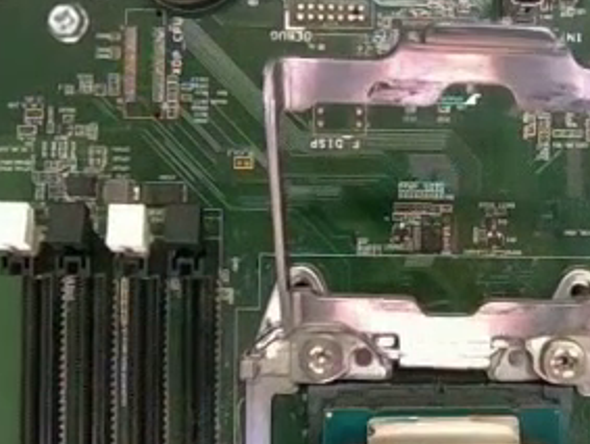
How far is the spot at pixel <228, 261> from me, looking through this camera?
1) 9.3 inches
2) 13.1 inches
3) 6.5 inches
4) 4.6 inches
3)
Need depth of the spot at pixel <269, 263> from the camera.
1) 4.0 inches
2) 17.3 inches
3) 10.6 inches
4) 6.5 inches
4)
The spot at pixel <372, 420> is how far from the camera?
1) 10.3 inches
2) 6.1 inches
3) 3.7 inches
2)
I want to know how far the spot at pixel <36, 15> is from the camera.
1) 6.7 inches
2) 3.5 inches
1)
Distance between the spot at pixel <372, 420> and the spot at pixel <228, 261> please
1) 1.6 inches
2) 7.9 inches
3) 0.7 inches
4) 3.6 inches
1)
